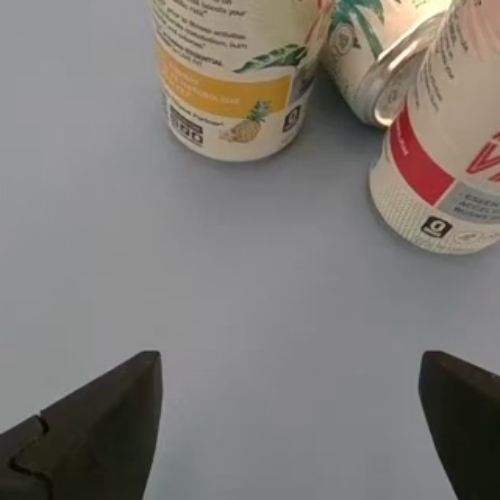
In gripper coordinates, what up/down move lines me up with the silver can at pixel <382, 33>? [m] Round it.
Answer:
It's 0.08 meters up in the gripper's frame.
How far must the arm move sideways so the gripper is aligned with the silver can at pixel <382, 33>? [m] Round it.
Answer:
0.04 meters right, roughly.
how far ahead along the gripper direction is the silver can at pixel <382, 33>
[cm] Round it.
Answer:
Something like 9 centimeters.
